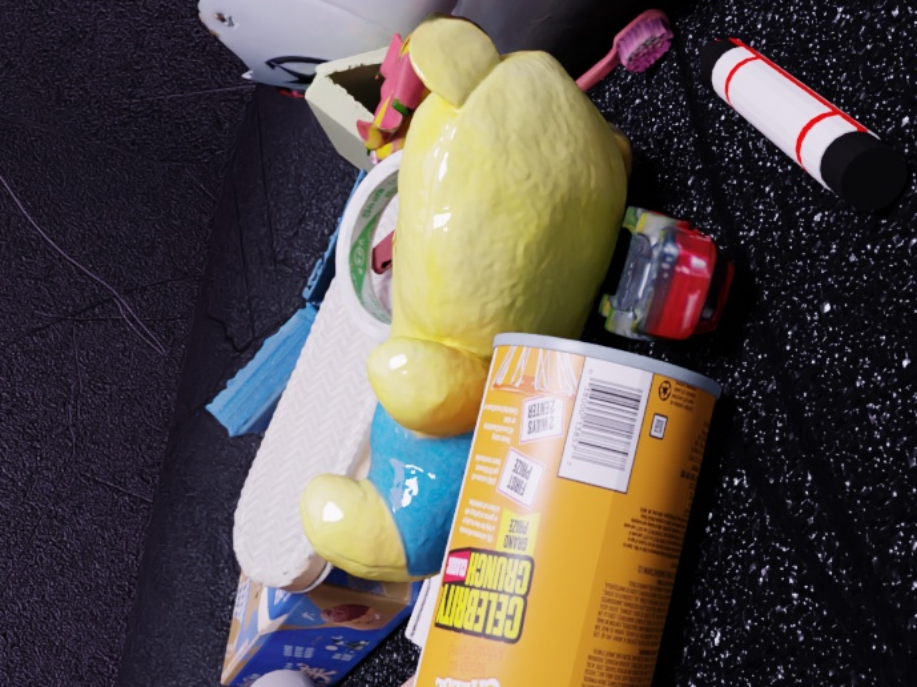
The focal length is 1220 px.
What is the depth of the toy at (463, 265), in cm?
47.9
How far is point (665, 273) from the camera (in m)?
0.403
